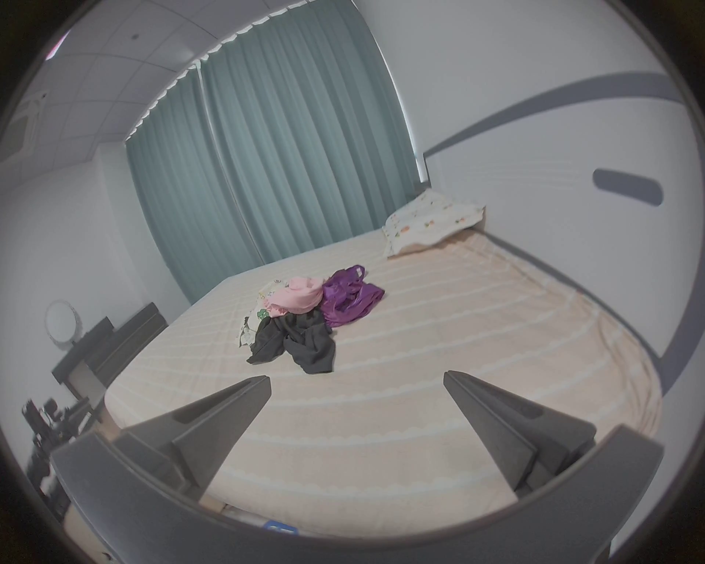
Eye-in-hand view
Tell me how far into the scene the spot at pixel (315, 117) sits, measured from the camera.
roughly 128.7 centimeters
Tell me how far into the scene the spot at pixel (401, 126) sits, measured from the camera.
roughly 128.4 centimeters
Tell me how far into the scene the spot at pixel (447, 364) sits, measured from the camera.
roughly 30.3 centimeters
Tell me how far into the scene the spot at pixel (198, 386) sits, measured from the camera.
roughly 42.4 centimeters
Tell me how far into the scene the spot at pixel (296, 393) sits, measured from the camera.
roughly 34.8 centimeters
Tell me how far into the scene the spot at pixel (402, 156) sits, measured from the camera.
roughly 141.8 centimeters
